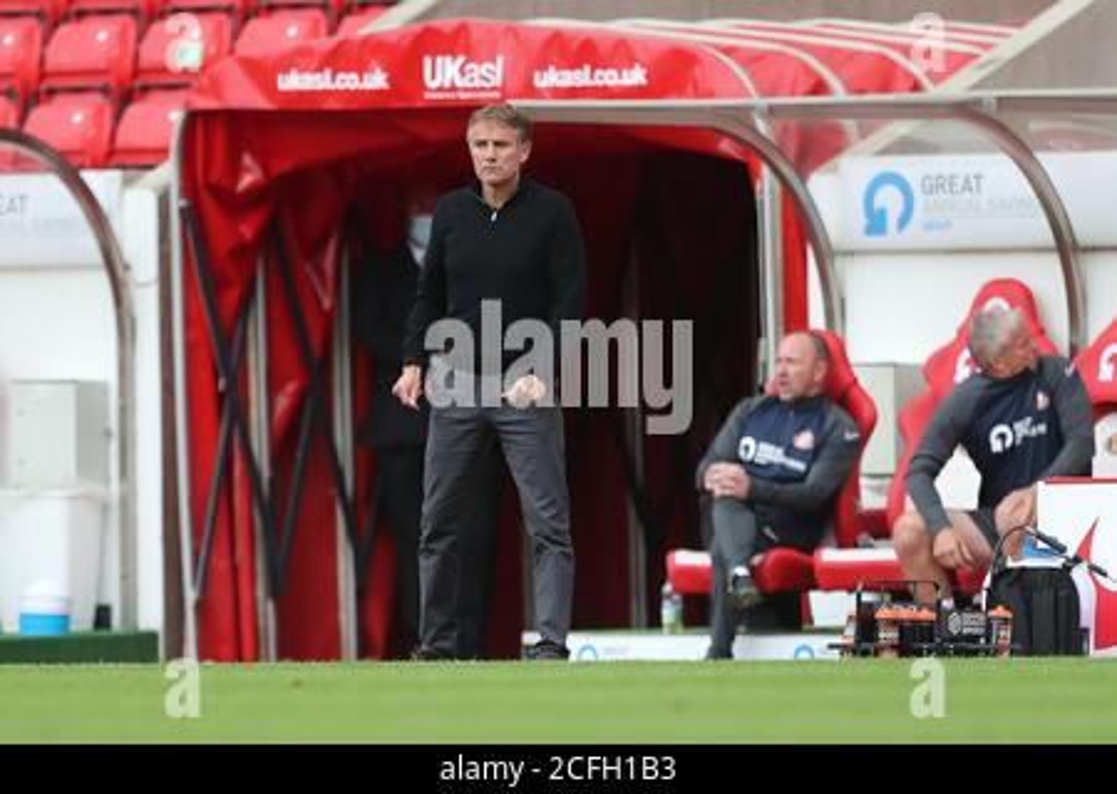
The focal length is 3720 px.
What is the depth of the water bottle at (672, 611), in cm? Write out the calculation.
Edges: (670, 582), (671, 634)
True size ≈ 22.1 cm
Apparent size = sqrt((671 - 670)^2 + (634 - 582)^2) = 52 px
Distance = focal length * true size / apparent size = 3720 * 22.1 / 52 = 1581.0 cm
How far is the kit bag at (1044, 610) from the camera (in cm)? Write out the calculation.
Edges: (986, 604), (1080, 604)
True size ≈ 29.6 cm
Apparent size = 1080 - 986 = 94 px
Distance = focal length * true size / apparent size = 3720 * 29.6 / 94 = 1171.4 cm
